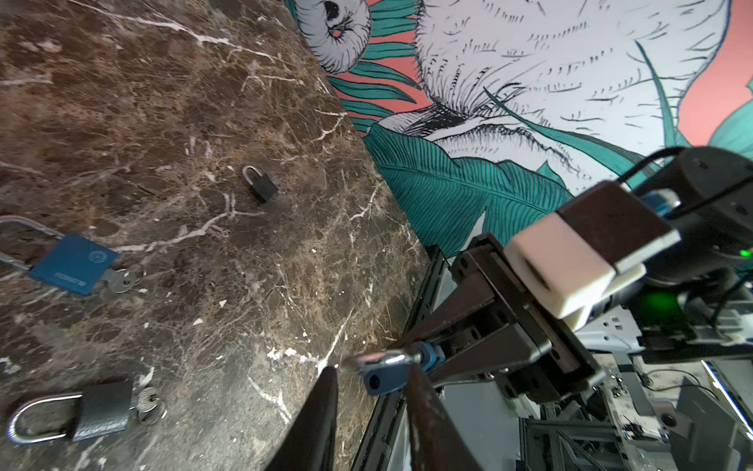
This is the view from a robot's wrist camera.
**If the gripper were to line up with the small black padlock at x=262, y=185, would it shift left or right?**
Left.

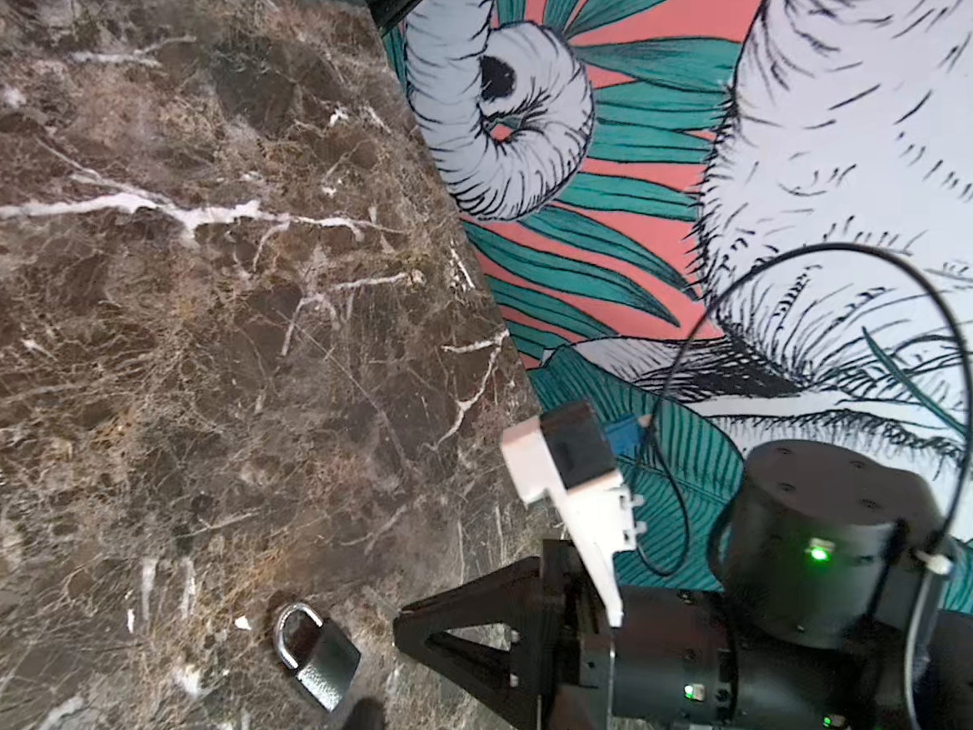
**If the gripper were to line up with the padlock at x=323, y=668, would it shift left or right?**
Left.

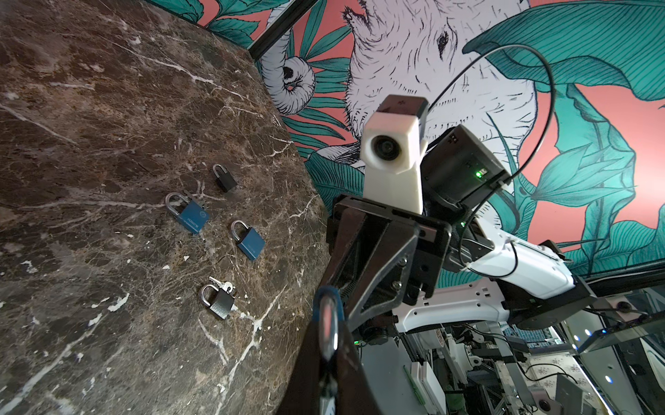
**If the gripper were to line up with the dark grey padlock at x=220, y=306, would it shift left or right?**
Left.

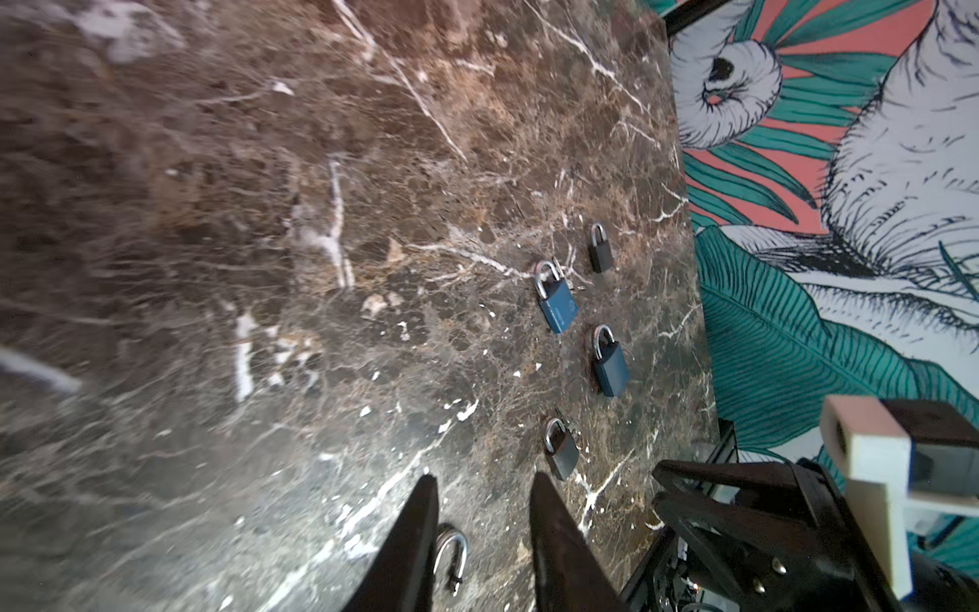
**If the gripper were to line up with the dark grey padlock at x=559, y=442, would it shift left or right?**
Right.

